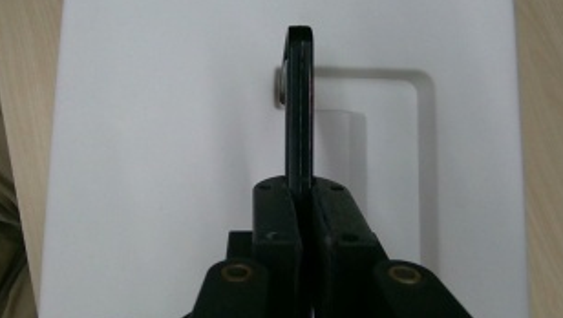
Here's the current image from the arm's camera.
The z-distance from the camera to the thin handle near (300, 97) is 9.5cm.
The Euclidean distance from the lid near (165, 125) to the spot at (30, 222) measures 24.5cm.
From where the picture was taken, the lid near (165, 125) is about 14.3cm away.
The depth at the spot at (30, 222) is 31.2cm.
distance from the spot at (114, 280) to the thin handle near (300, 97) is roughly 9.2cm
From the viewpoint of this photo, the spot at (404, 189) is 14.0cm away.
From the look of it, the spot at (170, 309) is 13.1cm from the camera.
The camera is separated from the spot at (114, 280) by 13.2cm.
